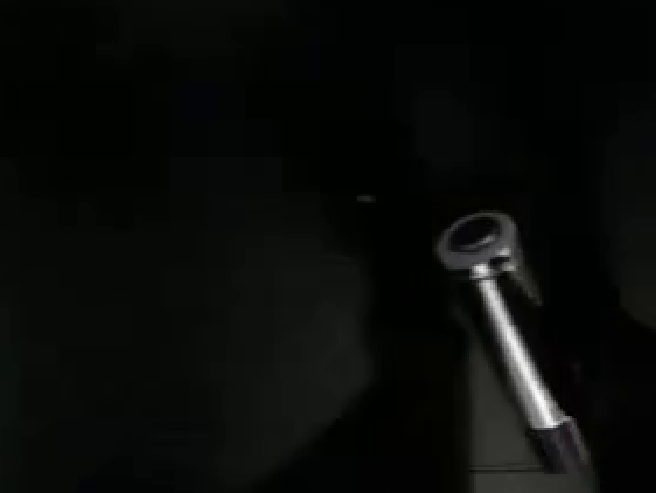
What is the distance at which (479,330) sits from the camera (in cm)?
8.8

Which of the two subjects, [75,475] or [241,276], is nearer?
[241,276]

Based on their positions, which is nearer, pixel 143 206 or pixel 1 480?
pixel 143 206

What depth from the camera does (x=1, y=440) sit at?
3.81 inches

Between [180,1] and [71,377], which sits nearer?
[180,1]

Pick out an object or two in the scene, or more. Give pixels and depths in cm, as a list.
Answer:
- slim silver battery [505, 353]: 8.9 cm

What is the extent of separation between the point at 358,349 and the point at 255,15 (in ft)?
0.135

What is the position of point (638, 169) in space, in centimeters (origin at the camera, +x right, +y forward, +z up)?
(3.3, 7.6, 0.8)

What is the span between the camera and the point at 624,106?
0.231 feet

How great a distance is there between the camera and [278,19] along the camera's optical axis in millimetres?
68

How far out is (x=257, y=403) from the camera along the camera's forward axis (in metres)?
0.093

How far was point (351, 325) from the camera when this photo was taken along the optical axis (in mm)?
88

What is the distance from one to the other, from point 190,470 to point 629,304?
0.059m

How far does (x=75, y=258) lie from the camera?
8.1 centimetres

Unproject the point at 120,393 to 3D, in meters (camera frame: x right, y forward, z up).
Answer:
(-0.023, 0.092, -0.017)

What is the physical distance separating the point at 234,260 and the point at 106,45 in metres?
0.024

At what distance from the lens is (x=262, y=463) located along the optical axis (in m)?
0.101
